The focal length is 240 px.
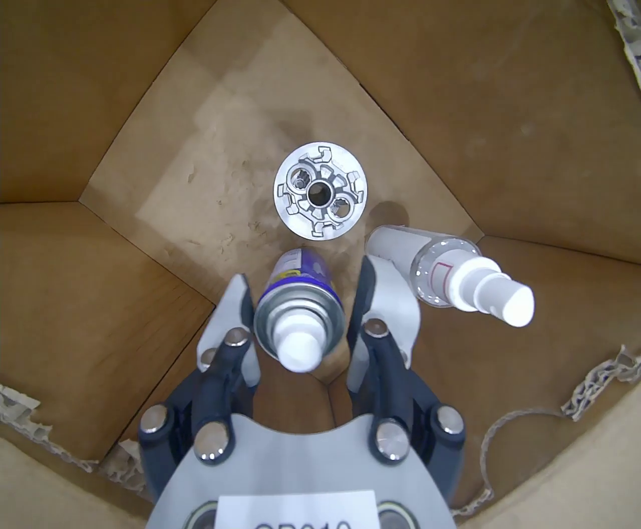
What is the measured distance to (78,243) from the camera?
0.164 m

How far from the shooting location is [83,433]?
9.3 centimetres

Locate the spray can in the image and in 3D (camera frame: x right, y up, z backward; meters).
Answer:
(298, 300), at (-0.006, -0.016, -0.103)

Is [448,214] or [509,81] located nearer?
[509,81]

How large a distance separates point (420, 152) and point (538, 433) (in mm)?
197

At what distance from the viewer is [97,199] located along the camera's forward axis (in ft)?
0.636

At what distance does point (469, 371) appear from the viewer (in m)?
0.151

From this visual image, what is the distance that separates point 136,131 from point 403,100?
20.1cm

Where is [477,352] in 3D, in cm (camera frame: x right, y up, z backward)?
(10.8, -6.0, -15.5)

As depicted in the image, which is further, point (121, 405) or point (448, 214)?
point (448, 214)

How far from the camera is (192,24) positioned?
0.158m

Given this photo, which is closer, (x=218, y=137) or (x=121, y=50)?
(x=121, y=50)

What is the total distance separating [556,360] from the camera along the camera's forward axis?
0.386 feet

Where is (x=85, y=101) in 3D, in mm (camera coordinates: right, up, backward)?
(-138, 98, -135)

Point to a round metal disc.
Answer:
[321, 199]

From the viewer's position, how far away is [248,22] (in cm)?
17.2

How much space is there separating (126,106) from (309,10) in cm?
14.5

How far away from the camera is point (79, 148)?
15.5 cm

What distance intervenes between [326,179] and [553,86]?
0.138 m

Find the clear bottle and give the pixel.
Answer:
(440,273)
